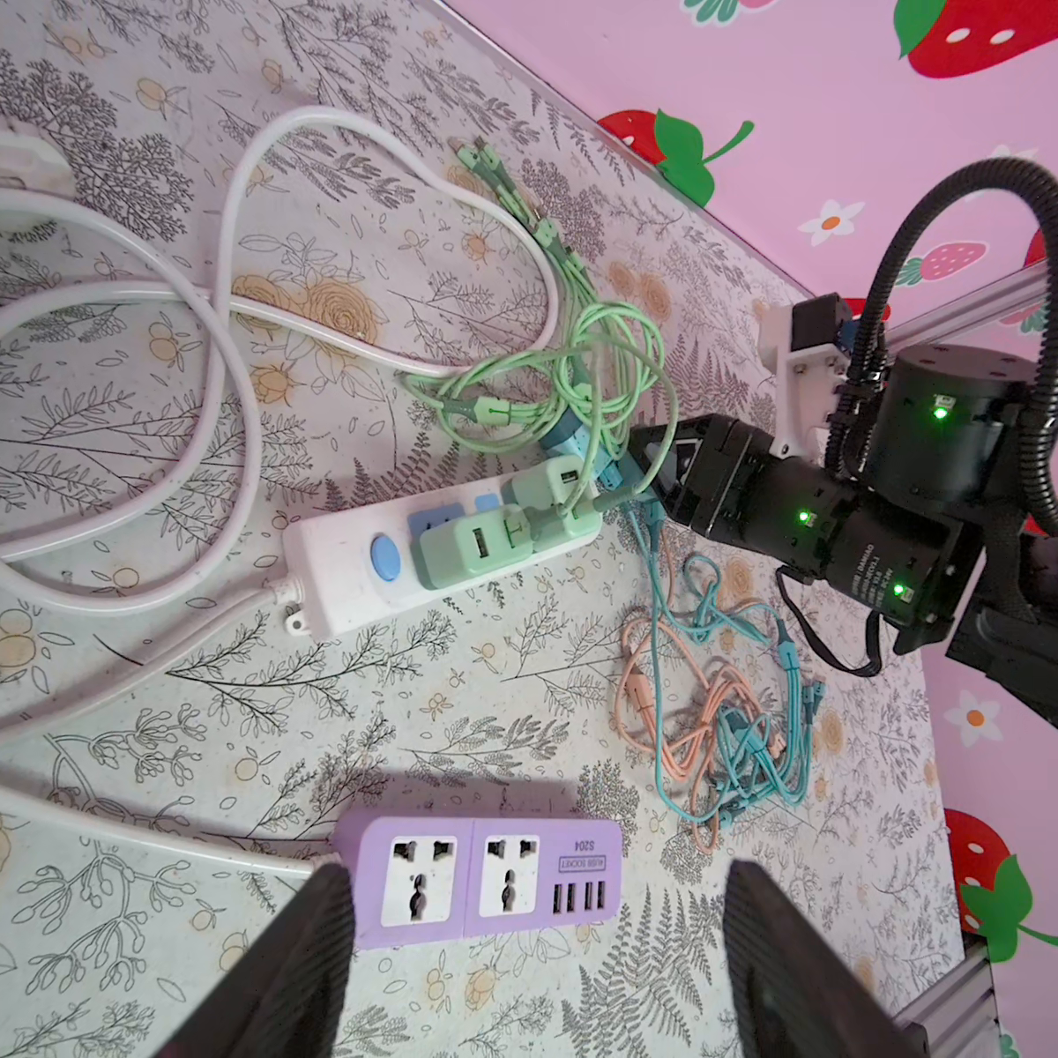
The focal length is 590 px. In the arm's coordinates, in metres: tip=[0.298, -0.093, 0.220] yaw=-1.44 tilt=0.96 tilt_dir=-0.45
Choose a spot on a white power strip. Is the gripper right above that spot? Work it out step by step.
White power strip: at (339, 588)
Spot straight below the gripper: (252, 792)
Error right in the picture ≈ 0.018 m
Error up in the picture ≈ 0.080 m
Picture right, in the arm's axes = (cos(yaw), sin(yaw)) = (cos(-1.44), sin(-1.44)) = (0.130, -0.991)
Picture up, in the arm's axes = (-sin(yaw), cos(yaw)) = (0.991, 0.130)
Move = error right · picture right + error up · picture up = 0.018 · (0.130, -0.991) + 0.080 · (0.991, 0.130) = (0.082, -0.007) m
Target = tip + move = (0.298, -0.093) + (0.082, -0.007) = (0.380, -0.100) m
Length of the move = √(0.082² + (-0.007)²) = 0.082 m
Lined up (within 0.02 m)? 0.082 ≥ 0.02, so no
